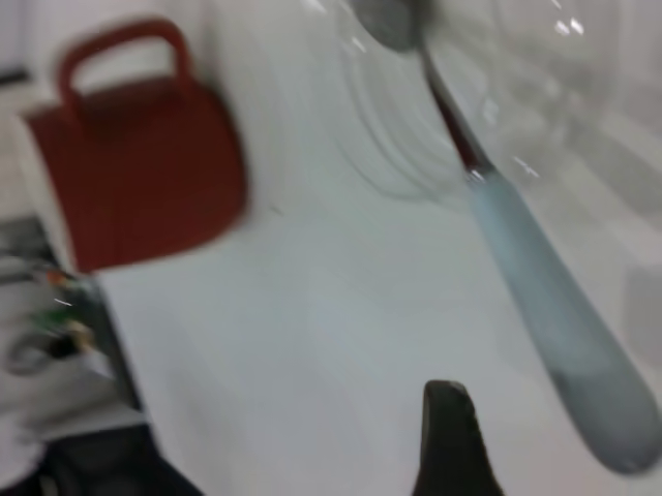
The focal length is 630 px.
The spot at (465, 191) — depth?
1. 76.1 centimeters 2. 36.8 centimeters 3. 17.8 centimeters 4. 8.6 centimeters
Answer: 3
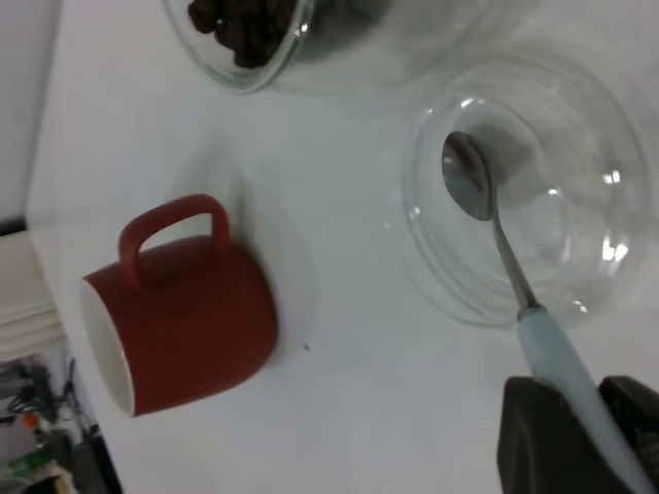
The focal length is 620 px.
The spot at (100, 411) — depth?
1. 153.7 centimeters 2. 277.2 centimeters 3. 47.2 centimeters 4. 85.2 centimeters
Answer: 4
